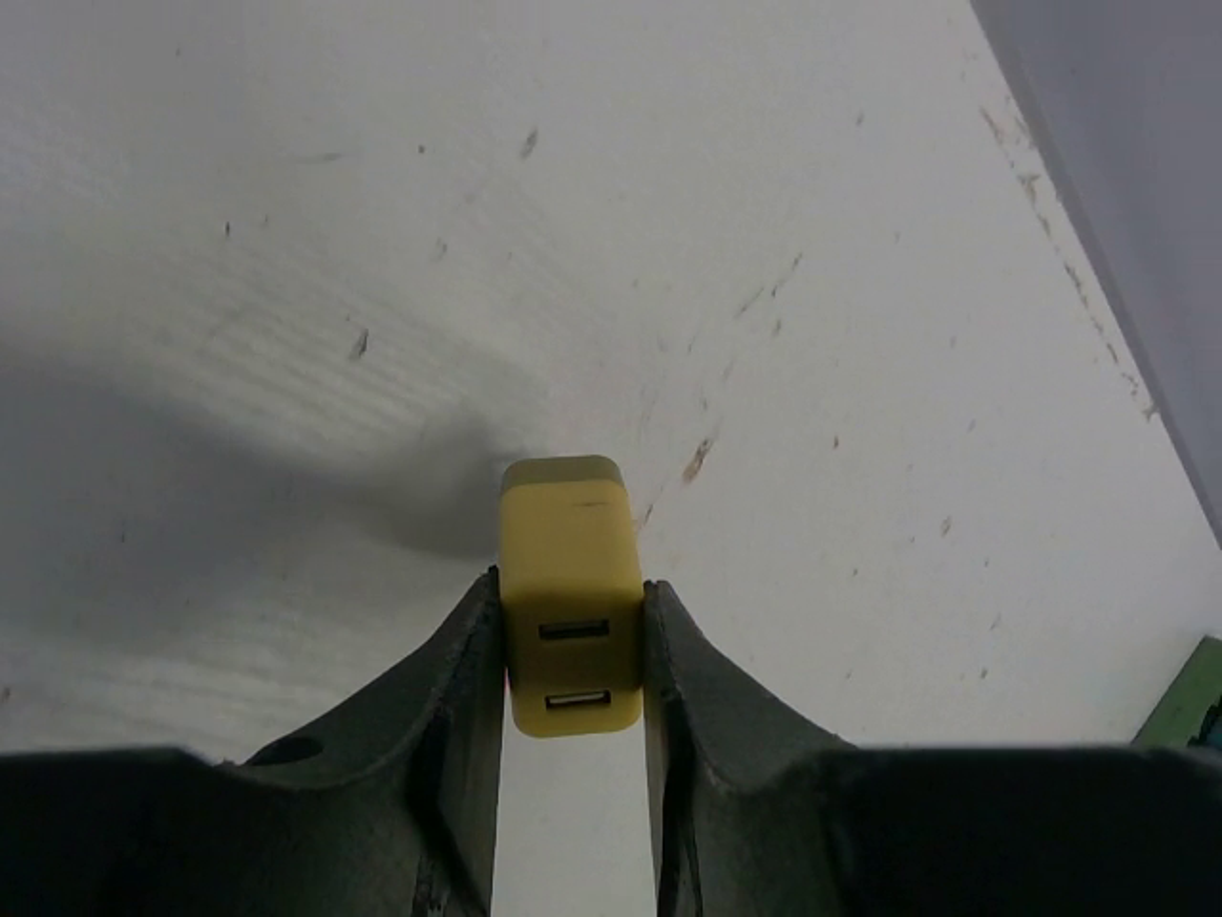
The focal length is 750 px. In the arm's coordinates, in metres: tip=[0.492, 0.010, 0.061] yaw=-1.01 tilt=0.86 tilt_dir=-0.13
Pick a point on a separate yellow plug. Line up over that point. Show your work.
Separate yellow plug: at (569, 564)
Where the gripper would land: (476, 530)
Error right in the picture ≈ -0.009 m, after correcting for the viewing angle (in raw pixels, the point is right of the landing spot)
Error up in the picture ≈ 0.009 m, after correcting for the viewing angle (in raw pixels, the point is below the landing spot)
Picture right, in the arm's axes = (cos(yaw), sin(yaw)) = (cos(-1.01), sin(-1.01)) = (0.532, -0.847)
Picture up, in the arm's axes = (-sin(yaw), cos(yaw)) = (0.847, 0.532)
Move = error right × picture right + error up × picture up = -0.009 × (0.532, -0.847) + 0.009 × (0.847, 0.532) = (0.003, 0.012) m
Target = tip + move = (0.492, 0.010) + (0.003, 0.012) = (0.495, 0.022) m
Distance to move = √(0.003² + 0.012²) = 0.012 m
Already lined up (within 0.02 m)? 0.012 < 0.02, so yes
